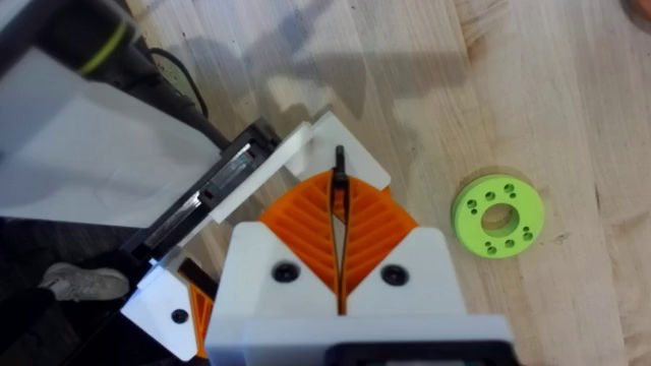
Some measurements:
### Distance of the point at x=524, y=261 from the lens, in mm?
414 mm.

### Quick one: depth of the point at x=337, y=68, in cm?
36.4 cm.

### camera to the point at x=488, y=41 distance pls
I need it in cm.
35.1 cm.

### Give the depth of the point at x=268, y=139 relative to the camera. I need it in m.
0.201 m.

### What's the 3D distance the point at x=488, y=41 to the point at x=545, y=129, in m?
0.107 m.

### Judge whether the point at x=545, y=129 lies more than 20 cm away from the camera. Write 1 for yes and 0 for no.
1

